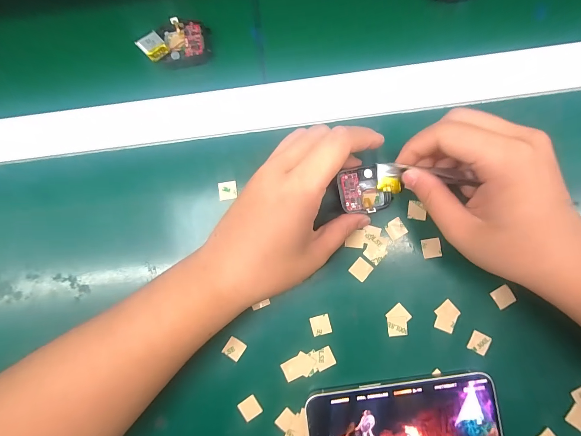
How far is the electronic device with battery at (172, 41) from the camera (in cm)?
25.4
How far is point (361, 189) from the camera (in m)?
0.229
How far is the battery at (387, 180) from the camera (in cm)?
23.0
